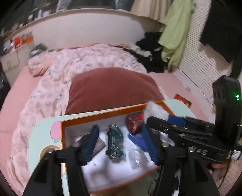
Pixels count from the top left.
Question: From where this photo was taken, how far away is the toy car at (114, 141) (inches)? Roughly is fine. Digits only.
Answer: 7

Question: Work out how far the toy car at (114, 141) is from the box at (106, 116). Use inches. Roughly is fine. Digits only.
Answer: 2

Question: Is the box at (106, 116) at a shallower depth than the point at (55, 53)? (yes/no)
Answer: Yes.

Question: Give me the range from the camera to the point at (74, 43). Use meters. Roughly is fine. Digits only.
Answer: 0.94

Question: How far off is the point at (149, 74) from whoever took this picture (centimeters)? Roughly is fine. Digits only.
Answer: 82

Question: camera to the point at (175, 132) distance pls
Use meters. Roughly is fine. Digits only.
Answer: 0.10

